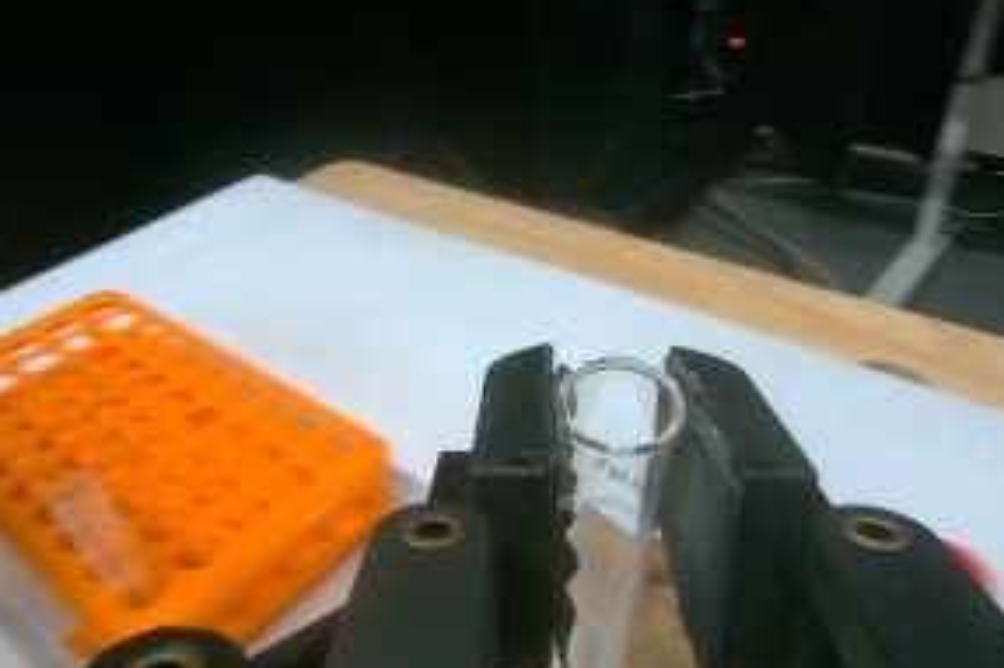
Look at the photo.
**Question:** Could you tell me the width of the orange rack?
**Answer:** 123 mm

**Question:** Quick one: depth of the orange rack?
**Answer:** 311 mm

